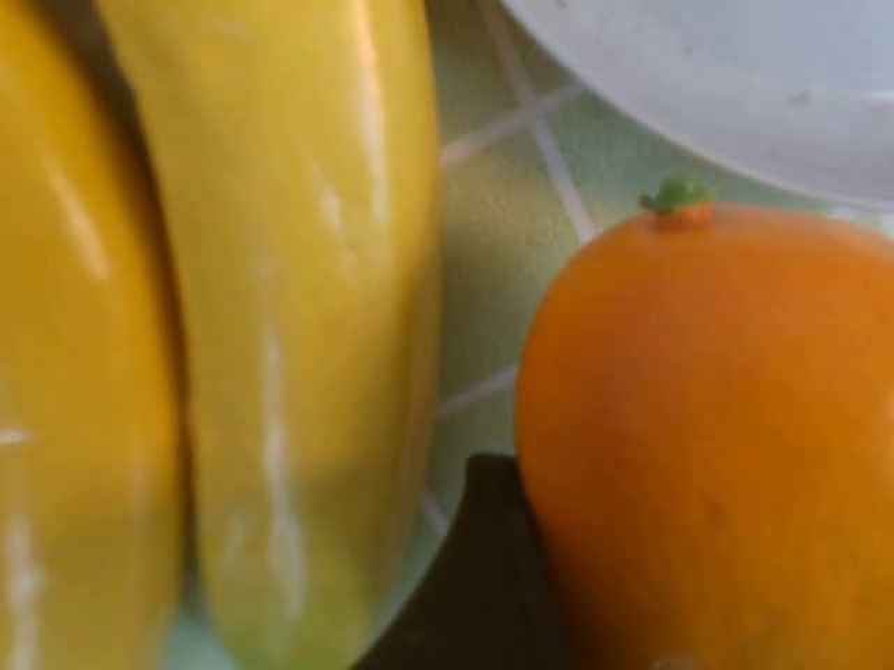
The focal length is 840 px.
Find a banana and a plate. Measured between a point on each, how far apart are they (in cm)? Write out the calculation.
Banana: pixel (287, 112), depth ≈ 9.4 cm
Plate: pixel (774, 90), depth ≈ 12.3 cm
Offset across the image ≈ 6.6 cm
Depth offset = 12.3 - 9.4 = 2.9 cm
Straight-line distance = √(offset across the image² + depth offset²) = √(6.6² + 2.9²) = 7.2 cm
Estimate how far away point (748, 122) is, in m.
0.123
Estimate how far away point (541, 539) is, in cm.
9.1
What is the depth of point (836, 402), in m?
0.076
